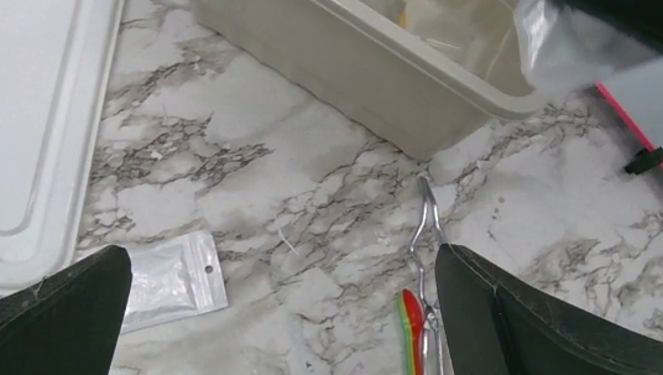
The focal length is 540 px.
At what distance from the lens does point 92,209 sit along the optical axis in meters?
0.39

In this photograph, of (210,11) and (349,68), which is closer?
(349,68)

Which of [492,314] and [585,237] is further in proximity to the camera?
[585,237]

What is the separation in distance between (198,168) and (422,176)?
0.19 metres

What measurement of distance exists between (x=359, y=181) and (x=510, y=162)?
0.15 m

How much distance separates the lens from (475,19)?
525 millimetres

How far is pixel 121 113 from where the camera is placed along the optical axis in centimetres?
41.6

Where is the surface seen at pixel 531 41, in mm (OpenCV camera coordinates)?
(91, -67, 247)

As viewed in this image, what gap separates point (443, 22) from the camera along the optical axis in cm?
52.8

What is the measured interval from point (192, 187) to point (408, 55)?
0.19 m

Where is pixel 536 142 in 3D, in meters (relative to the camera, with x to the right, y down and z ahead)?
(0.194, -0.042, 0.515)

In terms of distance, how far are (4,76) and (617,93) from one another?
1.763 feet

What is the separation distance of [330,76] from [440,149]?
4.07 inches

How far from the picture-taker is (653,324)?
481 mm

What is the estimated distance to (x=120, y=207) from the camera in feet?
1.29

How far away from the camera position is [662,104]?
0.51 m

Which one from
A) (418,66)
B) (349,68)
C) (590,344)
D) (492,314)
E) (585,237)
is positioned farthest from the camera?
(585,237)

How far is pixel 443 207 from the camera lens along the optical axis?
465mm

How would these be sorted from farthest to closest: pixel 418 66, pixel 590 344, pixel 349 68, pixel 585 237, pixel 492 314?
pixel 585 237 > pixel 349 68 > pixel 418 66 > pixel 492 314 > pixel 590 344

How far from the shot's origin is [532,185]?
49.7cm

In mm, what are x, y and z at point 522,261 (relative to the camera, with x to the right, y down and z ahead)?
(164, 64, 468)

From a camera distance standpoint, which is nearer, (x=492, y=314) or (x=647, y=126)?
(x=492, y=314)

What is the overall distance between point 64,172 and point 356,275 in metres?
0.23
